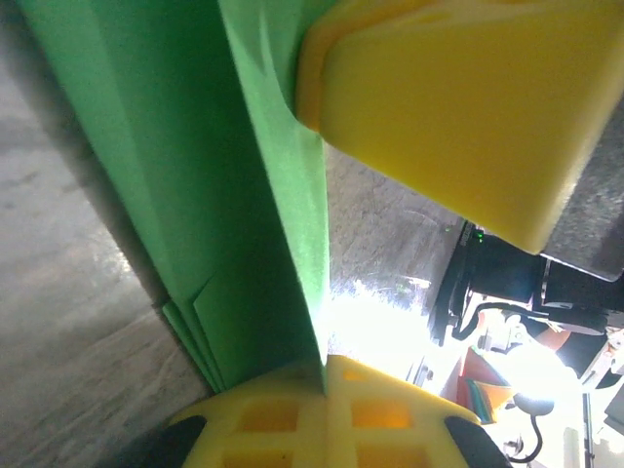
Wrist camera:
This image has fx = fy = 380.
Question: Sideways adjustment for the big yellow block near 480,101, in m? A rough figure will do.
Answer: 0.02 m right to line up with the big yellow block near 480,101.

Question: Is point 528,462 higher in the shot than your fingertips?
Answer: No.

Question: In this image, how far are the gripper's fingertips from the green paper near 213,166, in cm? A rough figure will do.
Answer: Estimated at 6 cm.

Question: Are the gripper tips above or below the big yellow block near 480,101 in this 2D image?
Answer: In the 2D image, the gripper tips are below the big yellow block near 480,101.

